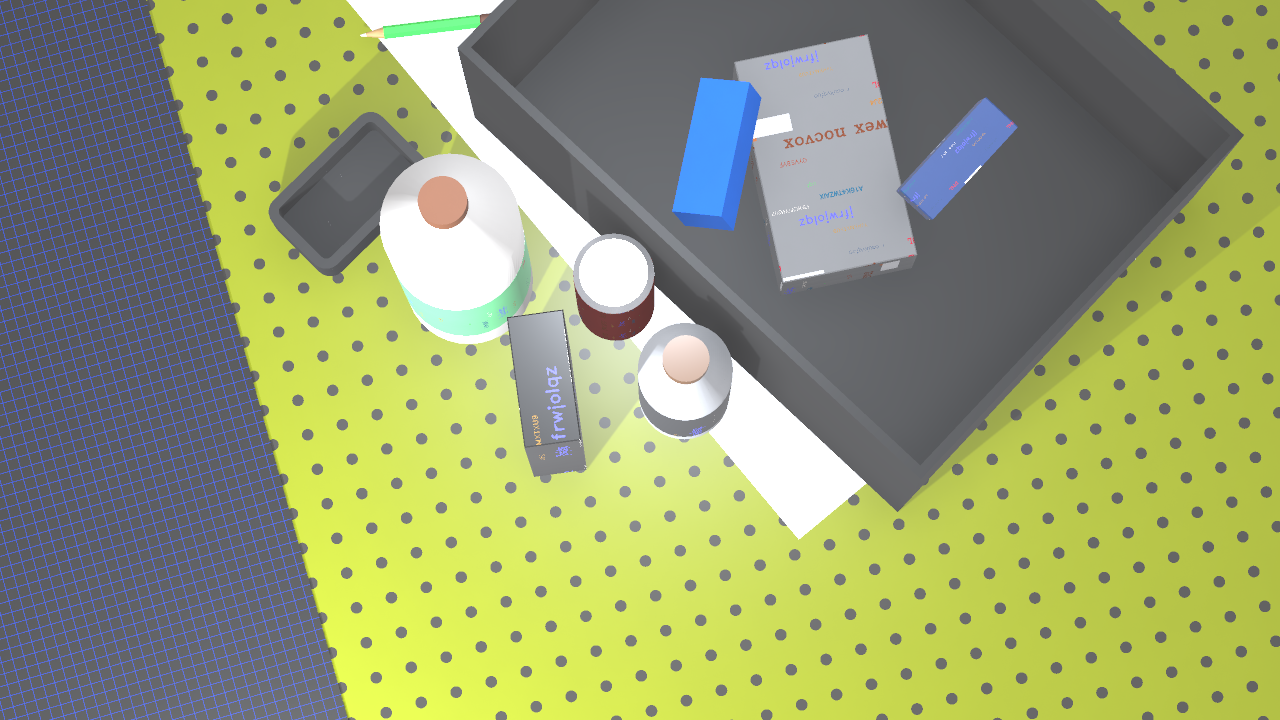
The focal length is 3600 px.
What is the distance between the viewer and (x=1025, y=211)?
248.6 centimetres

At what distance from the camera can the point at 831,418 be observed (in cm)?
233.5

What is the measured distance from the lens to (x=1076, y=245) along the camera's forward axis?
8.145 feet

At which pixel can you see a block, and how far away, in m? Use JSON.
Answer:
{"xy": [717, 154], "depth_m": 2.404}

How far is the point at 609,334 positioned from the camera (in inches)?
96.29

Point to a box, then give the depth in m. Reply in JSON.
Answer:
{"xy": [546, 393], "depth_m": 2.292}

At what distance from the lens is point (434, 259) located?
2.22 metres

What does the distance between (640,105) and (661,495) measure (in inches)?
10.69

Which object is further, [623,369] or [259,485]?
[259,485]

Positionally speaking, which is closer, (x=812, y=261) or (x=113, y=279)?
(x=812, y=261)

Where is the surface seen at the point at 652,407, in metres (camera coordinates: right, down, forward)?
(0.008, 0.031, 2.362)

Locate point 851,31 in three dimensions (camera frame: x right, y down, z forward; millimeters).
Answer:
(147, -228, 2504)

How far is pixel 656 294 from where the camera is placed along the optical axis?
2.48 m

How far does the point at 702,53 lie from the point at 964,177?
0.24 meters

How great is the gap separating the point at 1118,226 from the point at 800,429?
0.26 m

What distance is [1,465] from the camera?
316.0 centimetres

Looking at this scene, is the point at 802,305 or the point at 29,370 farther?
the point at 29,370

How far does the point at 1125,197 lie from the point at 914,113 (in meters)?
0.16

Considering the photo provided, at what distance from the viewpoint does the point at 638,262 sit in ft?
7.71
